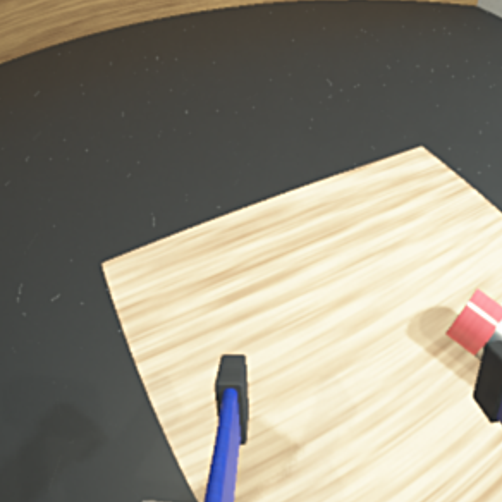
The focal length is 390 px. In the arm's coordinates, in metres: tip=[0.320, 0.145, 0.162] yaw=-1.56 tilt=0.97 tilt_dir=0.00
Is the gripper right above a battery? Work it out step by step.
Battery: pixel (501, 325)
Going straight down, the gripper lands at: (335, 436)
Gap right in the picture ≈ 0.091 m
Gap up in the picture ≈ 0.042 m
Picture right, in the arm's axes = (cos(yaw), sin(yaw)) = (cos(-1.56), sin(-1.56)) = (0.011, -1.000)
Picture up, in the arm's axes = (-sin(yaw), cos(yaw)) = (1.000, 0.011)
Move = gap right × picture right + gap up × picture up = 0.091 × (0.011, -1.000) + 0.042 × (1.000, 0.011) = (0.043, -0.091) m
Goal = tip + move = (0.320, 0.145) + (0.043, -0.091) = (0.363, 0.054) m
Distance to move = √(0.043² + (-0.091)²) = 0.101 m
Lined up (within 0.02 m)? 0.101 ≥ 0.02, so no
